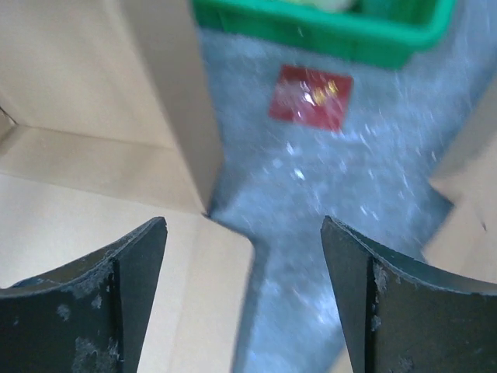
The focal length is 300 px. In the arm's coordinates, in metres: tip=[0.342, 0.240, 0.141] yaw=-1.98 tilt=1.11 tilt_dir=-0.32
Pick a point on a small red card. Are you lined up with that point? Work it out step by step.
Small red card: at (309, 97)
Spot straight below the gripper: (270, 237)
Offset right in the picture ≈ 0.042 m
Offset up in the picture ≈ 0.132 m
Picture right, in the arm's axes = (cos(yaw), sin(yaw)) = (cos(-1.98), sin(-1.98)) = (-0.398, -0.917)
Picture up, in the arm's axes = (-sin(yaw), cos(yaw)) = (0.917, -0.398)
Move = offset right × picture right + offset up × picture up = 0.042 × (-0.398, -0.917) + 0.132 × (0.917, -0.398) = (0.104, -0.091) m
Goal = tip + move = (0.342, 0.240) + (0.104, -0.091) = (0.446, 0.149) m
Distance to move = √(0.104² + (-0.091)²) = 0.138 m
Lined up (within 0.02 m)? 0.138 ≥ 0.02, so no
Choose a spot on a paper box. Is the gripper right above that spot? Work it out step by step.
Paper box: at (111, 147)
Spot straight below the gripper: (270, 237)
Offset right in the picture ≈ -0.164 m
Offset up in the picture ≈ 0.097 m
Picture right, in the arm's axes = (cos(yaw), sin(yaw)) = (cos(-1.98), sin(-1.98)) = (-0.398, -0.917)
Picture up, in the arm's axes = (-sin(yaw), cos(yaw)) = (0.917, -0.398)
Move = offset right × picture right + offset up × picture up = -0.164 × (-0.398, -0.917) + 0.097 × (0.917, -0.398) = (0.154, 0.112) m
Goal = tip + move = (0.342, 0.240) + (0.154, 0.112) = (0.496, 0.352) m
Distance to move = √(0.154² + 0.112²) = 0.190 m
Lined up (within 0.02 m)? 0.190 ≥ 0.02, so no
